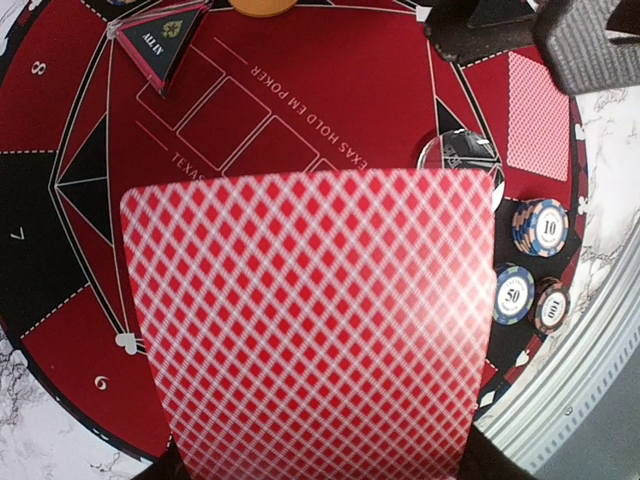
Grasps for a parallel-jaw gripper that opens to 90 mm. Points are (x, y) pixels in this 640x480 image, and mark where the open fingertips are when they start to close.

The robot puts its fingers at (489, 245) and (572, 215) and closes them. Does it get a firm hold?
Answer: Yes

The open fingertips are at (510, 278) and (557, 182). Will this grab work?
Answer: No

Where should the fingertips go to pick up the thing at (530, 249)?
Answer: [[531, 266], [539, 187]]

